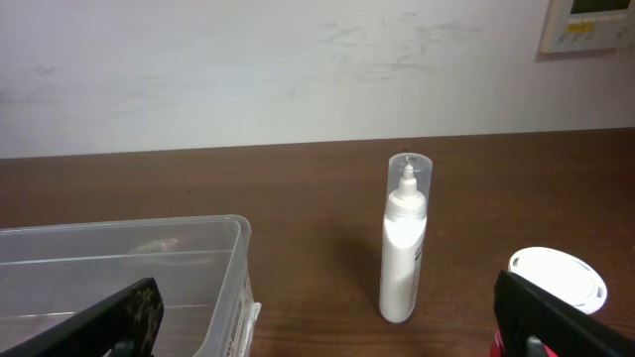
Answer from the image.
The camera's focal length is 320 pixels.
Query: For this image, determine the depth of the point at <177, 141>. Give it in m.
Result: 0.650 m
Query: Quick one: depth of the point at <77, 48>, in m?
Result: 0.570 m
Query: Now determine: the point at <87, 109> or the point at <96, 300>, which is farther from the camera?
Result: the point at <87, 109>
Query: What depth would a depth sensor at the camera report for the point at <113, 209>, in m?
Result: 0.473 m
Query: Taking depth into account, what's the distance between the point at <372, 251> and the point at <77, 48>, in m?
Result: 0.618 m
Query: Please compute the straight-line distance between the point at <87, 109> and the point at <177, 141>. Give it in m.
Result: 0.179 m
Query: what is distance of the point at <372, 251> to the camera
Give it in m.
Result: 0.354 m
